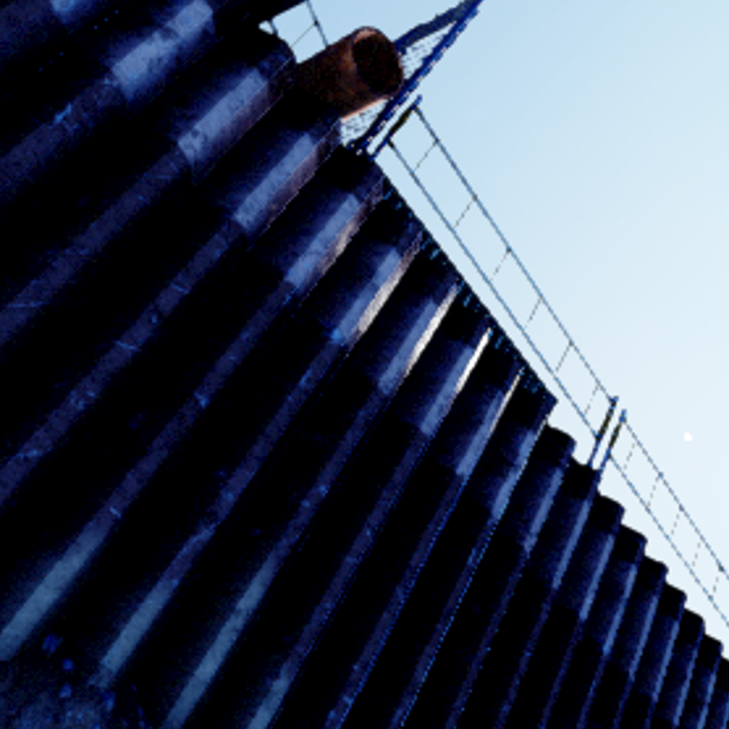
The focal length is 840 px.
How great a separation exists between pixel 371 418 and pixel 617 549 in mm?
3469

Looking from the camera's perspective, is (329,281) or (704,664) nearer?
(329,281)

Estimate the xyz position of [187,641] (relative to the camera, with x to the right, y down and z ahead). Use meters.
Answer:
(-0.97, 1.57, 4.83)

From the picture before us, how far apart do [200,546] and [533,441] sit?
126 inches

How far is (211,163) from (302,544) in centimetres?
246

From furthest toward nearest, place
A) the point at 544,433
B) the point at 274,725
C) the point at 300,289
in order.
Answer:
1. the point at 544,433
2. the point at 300,289
3. the point at 274,725

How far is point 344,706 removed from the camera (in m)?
5.36

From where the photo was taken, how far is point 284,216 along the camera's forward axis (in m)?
5.74

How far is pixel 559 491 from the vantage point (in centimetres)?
739

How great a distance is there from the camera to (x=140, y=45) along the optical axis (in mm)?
5047

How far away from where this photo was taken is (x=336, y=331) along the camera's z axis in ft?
18.8

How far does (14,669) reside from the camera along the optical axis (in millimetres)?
4143

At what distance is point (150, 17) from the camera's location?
205 inches

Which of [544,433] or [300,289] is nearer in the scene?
[300,289]

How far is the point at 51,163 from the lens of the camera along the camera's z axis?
15.3 feet

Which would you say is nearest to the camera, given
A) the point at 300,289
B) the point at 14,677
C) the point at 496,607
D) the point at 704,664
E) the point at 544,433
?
the point at 14,677

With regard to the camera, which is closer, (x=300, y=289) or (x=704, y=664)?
(x=300, y=289)

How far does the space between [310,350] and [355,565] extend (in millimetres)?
1454

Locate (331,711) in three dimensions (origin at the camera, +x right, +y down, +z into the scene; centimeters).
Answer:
(-18, 221, 528)

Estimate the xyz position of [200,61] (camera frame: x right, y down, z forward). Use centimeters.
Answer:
(-97, -186, 548)

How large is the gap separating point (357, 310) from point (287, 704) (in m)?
2.61

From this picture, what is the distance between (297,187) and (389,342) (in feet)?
4.07

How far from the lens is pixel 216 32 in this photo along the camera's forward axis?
553 centimetres
